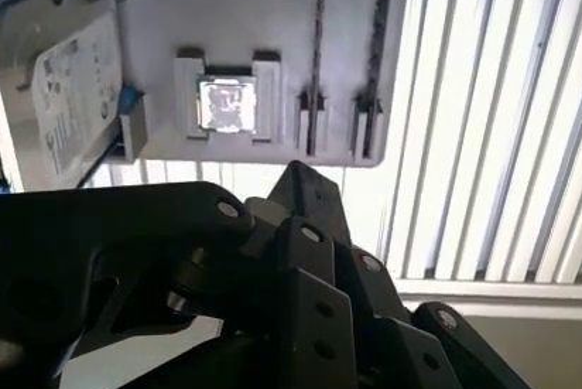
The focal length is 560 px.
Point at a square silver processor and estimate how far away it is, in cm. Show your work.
Location: (228, 99)
Opposite edges: (198, 105), (256, 105)
Span in pixels = 256 − 198 = 58 px
Physical span ≈ 3.6 cm
Distance = focal length × physical span ÷ span in pixels = 560 × 3.6 ÷ 58 = 34.8 cm
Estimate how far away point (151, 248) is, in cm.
9.7
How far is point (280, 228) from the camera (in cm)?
12.1
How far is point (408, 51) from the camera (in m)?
0.346
